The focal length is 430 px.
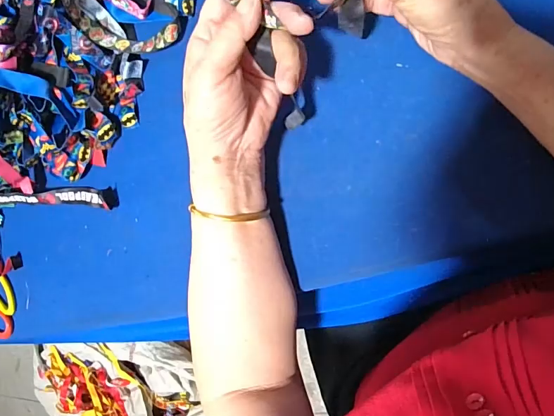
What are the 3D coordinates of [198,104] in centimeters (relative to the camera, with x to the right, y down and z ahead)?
(-5.5, -7.0, 28.9)

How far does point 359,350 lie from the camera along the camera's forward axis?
45.5 centimetres

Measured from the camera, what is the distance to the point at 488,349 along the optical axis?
251 mm

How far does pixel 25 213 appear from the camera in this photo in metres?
0.499

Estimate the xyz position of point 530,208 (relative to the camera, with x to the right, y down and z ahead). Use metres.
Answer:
(0.220, 0.001, 0.332)

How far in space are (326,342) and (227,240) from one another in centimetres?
21.3

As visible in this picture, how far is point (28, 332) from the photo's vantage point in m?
0.524

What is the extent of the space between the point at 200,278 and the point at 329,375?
0.737 ft

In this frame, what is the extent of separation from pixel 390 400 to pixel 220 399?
0.156m

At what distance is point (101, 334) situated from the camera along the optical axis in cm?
48.0

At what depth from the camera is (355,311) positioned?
43.7 cm

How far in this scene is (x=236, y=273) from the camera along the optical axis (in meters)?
0.342

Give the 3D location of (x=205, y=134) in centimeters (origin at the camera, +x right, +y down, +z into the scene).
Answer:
(-5.1, -5.2, 30.1)

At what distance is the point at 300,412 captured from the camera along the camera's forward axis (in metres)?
0.359

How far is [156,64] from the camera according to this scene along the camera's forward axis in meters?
0.410

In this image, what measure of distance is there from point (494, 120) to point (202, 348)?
0.313 meters
